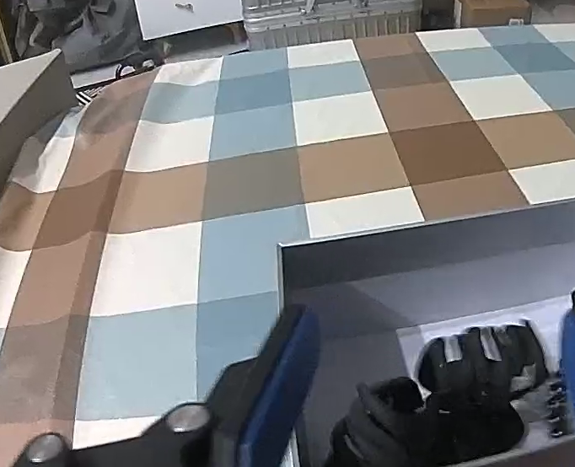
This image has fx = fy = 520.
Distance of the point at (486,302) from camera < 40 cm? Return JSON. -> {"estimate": true}
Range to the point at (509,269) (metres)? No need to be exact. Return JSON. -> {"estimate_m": 0.21}
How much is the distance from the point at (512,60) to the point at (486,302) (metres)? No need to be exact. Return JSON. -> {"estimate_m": 0.29}
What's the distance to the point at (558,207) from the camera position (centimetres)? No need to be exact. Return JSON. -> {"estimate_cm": 18}
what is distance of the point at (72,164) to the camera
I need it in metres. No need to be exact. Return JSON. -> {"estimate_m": 0.38}
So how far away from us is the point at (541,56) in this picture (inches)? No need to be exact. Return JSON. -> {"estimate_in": 16}
